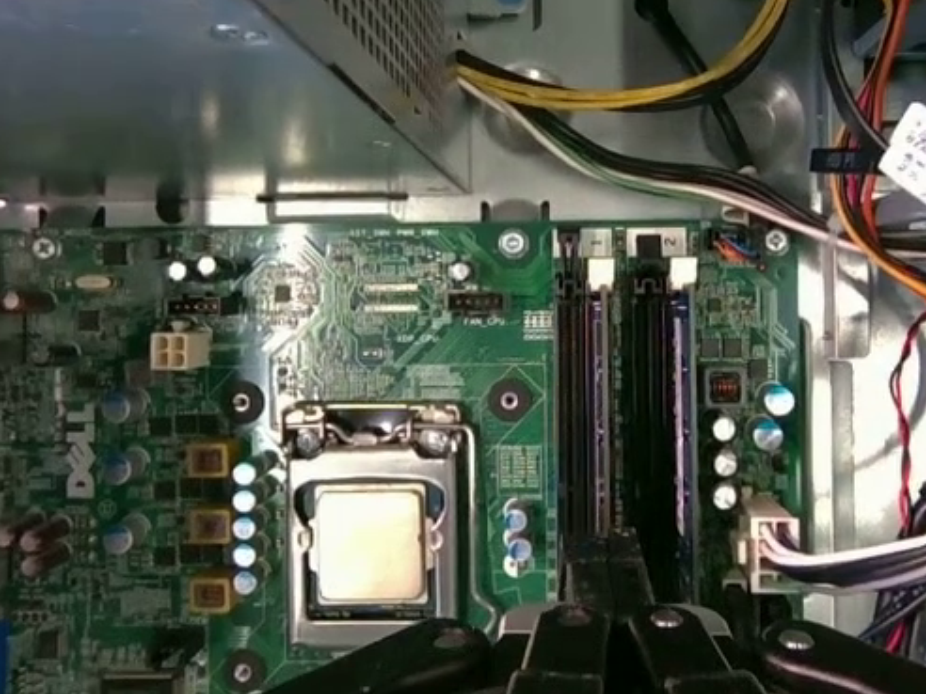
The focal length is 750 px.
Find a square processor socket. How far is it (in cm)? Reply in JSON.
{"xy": [367, 557], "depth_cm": 20.0}
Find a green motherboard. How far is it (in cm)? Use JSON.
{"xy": [217, 414], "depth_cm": 20.6}
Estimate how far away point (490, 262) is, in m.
0.208
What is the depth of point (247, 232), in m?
0.209
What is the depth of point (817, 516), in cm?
21.1
